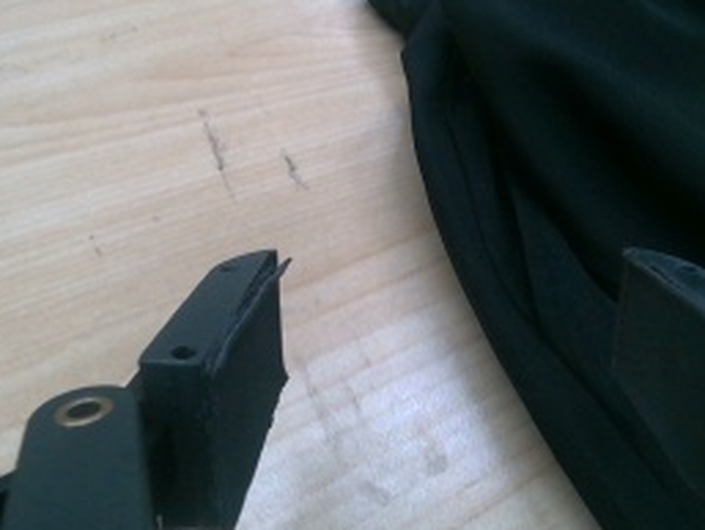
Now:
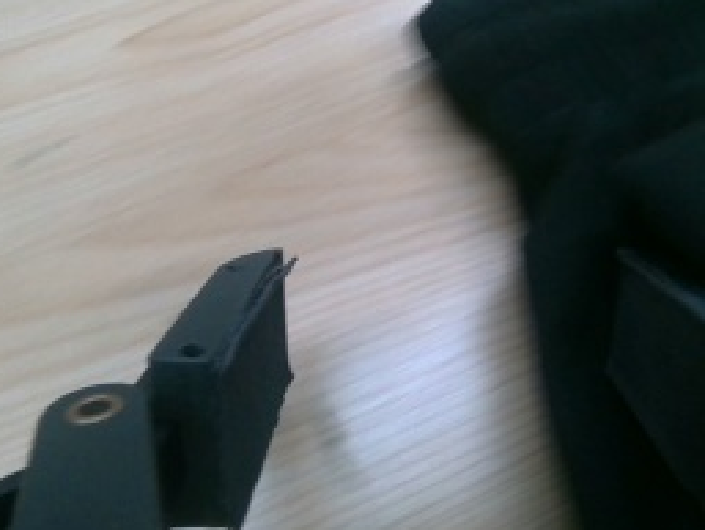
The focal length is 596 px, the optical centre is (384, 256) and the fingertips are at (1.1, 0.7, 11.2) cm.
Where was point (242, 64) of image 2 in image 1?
out of view
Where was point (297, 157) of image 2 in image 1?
[278, 38]
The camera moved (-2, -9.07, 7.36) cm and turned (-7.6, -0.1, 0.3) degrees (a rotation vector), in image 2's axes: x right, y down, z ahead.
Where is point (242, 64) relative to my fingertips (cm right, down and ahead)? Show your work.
In image 1: out of view, so can't triangulate
Estimated depth ≈ 15.7 cm
Right of the camera = (x − centre x) × depth ÷ focal length = (242 − 384) × 15.7 ÷ 596 = -3.7 cm
Down from the camera = (y − centre y) × depth ÷ focal length = (64 − 256) × 15.7 ÷ 596 = -5.1 cm
From the fingertips = (right, down, depth) − fingertips = (-3.7, -5.1, 15.7) − (1.1, 0.7, 11.2) = (-4.8, -5.8, 4.5) cm
Between the fingers? no
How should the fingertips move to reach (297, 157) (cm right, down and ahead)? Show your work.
In image 1: (278, 38)
Lens distortion: small
With the camera's turn undone = (278, 38) rotated by (7.6, 0.1, -0.3) degrees = (271, -56)
Parallax in y = -56 − 157 = -213 px
Pixels from centre = -56 − 256 = -312 px
Depth = (focal length × move down − pixels from centre × move ahead) ÷ parallax = (596 × (-9.07) − (-312) × 7.36) ÷ (-213) = (-5405.72 − (-2296.32)) ÷ (-213) = -3109.4 ÷ (-213) = 14.6 cm
Right of the camera = (x − centre x) × depth ÷ focal length = (297 − 384) × 14.6 ÷ 596 = -2.1 cm
Down from the camera = (y − centre y) × depth ÷ focal length = (157 − 256) × 14.6 ÷ 596 = -2.4 cm
From the fingertips = (right, down, depth) − fingertips = (-2.1, -2.4, 14.6) − (1.1, 0.7, 11.2) = (-3.2, -3.1, 3.4) cm
Between the fingers? no
